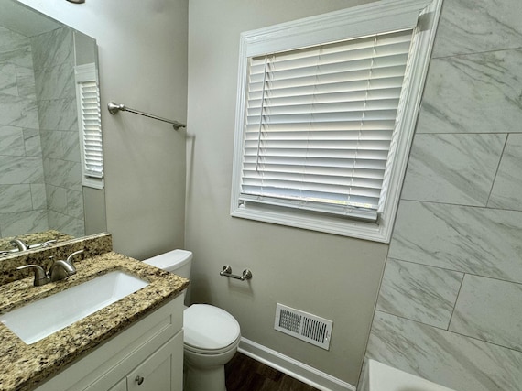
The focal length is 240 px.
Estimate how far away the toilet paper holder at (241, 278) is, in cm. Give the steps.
Endpoints: (219, 271), (252, 277)
Real size ≈ 23.9 cm
Size in pixels = √((252 - 219)² + (277 - 271)²) = 34 px
Distance from the camera = focal length × real size / size in pixels = 240 × 23.9 / 34 = 168.7 cm
